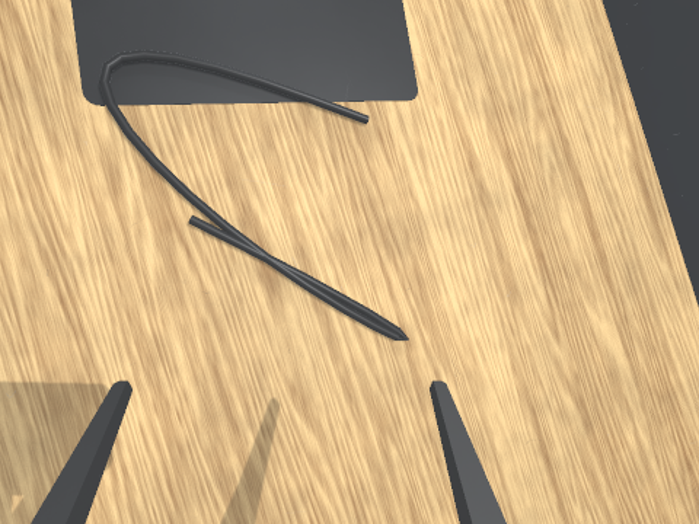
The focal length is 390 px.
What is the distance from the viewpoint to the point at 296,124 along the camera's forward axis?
0.859 ft

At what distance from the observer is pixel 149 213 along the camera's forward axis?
0.735 feet

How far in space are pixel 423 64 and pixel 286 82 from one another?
111 mm

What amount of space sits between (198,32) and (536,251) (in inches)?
11.60

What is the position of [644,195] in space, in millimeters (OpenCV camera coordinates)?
(263, -60, 369)

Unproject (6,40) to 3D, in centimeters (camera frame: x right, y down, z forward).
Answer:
(-19.7, -12.7, 20.6)

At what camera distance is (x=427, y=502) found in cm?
26.8

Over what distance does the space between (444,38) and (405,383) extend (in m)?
0.266

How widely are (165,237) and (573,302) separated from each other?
12.35 inches

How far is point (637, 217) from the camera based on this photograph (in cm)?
36.4

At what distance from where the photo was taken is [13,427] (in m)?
0.191

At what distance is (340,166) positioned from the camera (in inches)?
10.63

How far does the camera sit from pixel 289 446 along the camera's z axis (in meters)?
0.240

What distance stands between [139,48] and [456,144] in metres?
0.229

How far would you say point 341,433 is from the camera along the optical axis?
252 millimetres

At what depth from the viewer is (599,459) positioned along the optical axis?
1.059ft

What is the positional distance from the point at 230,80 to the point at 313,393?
0.212m

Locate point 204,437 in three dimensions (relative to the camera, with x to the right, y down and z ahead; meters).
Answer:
(-0.087, 0.104, 0.223)

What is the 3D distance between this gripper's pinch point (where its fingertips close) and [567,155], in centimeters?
32.6
